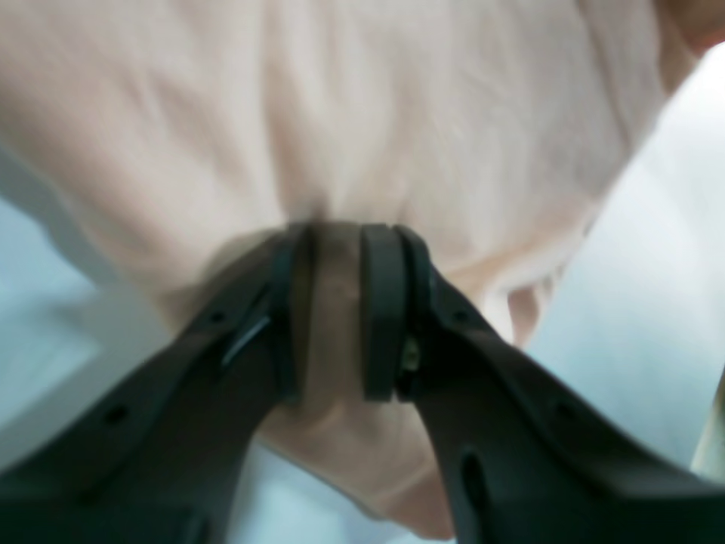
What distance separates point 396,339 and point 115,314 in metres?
0.071

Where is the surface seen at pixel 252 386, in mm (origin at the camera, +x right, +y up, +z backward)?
(-23, -24, -83)

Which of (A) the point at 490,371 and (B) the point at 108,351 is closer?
(A) the point at 490,371

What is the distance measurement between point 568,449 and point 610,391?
0.190m

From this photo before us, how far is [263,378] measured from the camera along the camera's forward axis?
8.7cm

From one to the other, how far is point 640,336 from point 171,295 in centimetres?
24.0

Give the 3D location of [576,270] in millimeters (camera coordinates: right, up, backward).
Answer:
(105, 1, -206)

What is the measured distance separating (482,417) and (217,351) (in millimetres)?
48

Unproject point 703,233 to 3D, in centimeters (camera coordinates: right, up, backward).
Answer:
(22.4, 2.5, -27.8)

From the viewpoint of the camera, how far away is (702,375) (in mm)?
264

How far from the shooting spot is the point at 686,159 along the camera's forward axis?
274mm

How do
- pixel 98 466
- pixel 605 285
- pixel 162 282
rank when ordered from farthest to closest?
pixel 605 285
pixel 162 282
pixel 98 466

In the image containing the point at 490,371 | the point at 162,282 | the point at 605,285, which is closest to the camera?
the point at 490,371

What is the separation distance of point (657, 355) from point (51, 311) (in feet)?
0.928

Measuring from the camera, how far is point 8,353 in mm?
92

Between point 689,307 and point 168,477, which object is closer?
point 168,477

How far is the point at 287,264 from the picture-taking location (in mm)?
91

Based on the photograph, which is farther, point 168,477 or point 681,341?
point 681,341

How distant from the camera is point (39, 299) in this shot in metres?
0.095

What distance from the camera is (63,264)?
0.097m

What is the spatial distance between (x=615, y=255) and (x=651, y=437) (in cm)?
10.2

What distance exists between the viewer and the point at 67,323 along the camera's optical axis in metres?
0.098

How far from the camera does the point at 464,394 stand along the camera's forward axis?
77 millimetres
